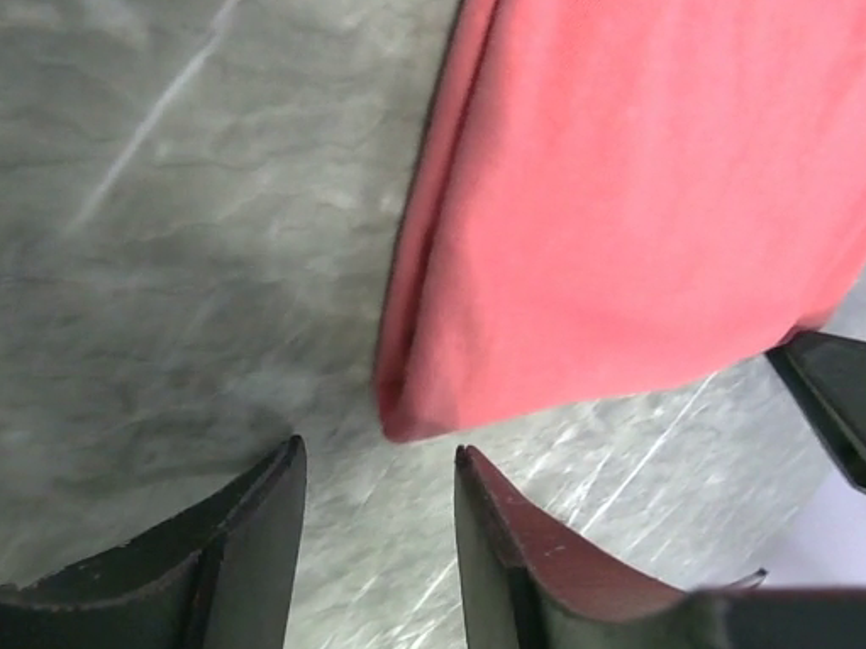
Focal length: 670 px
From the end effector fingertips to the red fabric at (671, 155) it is 105 mm.
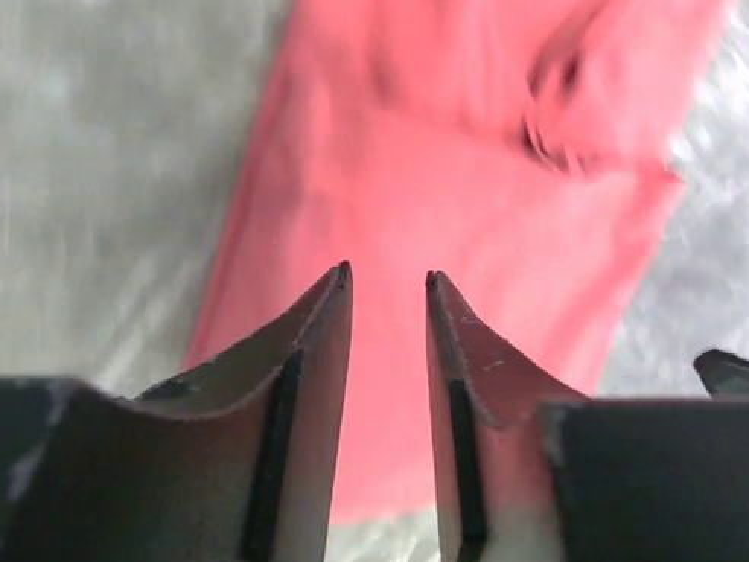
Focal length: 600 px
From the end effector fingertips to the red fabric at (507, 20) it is 143 mm.
